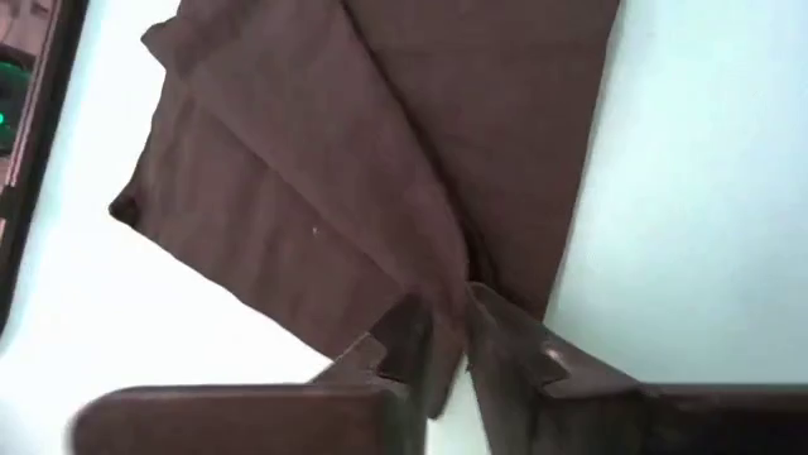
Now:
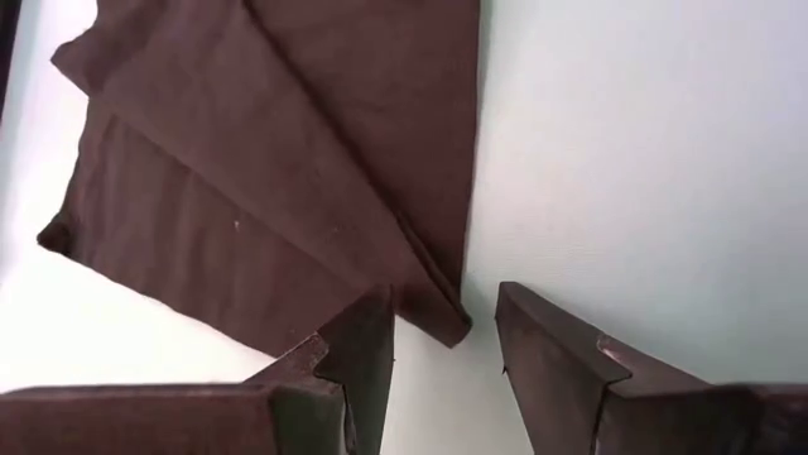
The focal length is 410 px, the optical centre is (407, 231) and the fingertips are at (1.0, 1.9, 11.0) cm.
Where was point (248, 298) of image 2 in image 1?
[320, 304]
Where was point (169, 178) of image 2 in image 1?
[246, 171]
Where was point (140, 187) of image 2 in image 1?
[215, 174]
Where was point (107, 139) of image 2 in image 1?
[184, 120]
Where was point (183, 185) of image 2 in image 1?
[260, 179]
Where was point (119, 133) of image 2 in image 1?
[196, 116]
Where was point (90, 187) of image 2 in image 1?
[161, 164]
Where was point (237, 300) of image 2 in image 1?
[309, 303]
